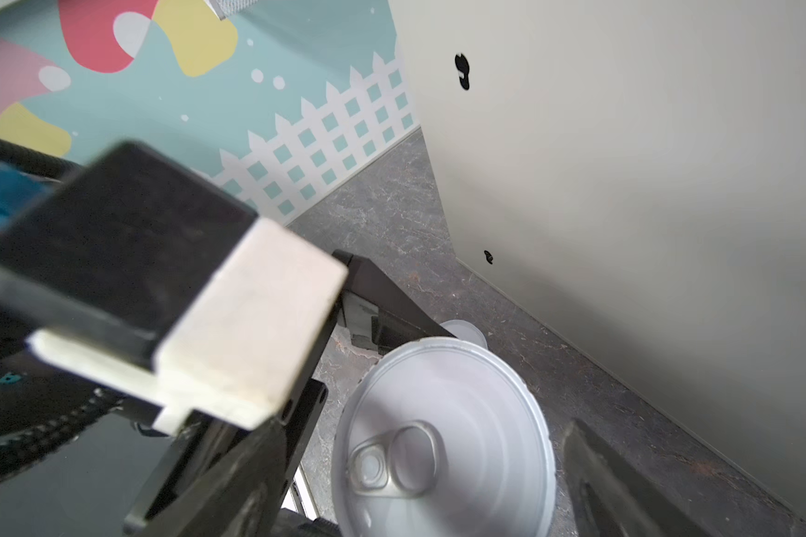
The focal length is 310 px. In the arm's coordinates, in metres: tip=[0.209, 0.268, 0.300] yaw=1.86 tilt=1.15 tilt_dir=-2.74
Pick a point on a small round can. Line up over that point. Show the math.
Small round can: pixel (443, 456)
Going straight down, the gripper lands at: (419, 442)
Offset right in the image ≈ 0.008 m
Offset up in the image ≈ -0.004 m
Image right, in the arm's axes = (cos(yaw), sin(yaw)) = (cos(1.86), sin(1.86)) = (-0.285, 0.958)
Image up, in the arm's axes = (-sin(yaw), cos(yaw)) = (-0.958, -0.285)
Move = offset right × image right + offset up × image up = 0.008 × (-0.285, 0.958) + (-0.004) × (-0.958, -0.285) = (0.002, 0.009) m
Target = tip + move = (0.209, 0.268) + (0.002, 0.009) = (0.211, 0.277) m
Distance to move = √(0.002² + 0.009²) = 0.009 m
Lined up before moving (within 0.02 m)? 0.009 < 0.02, so yes
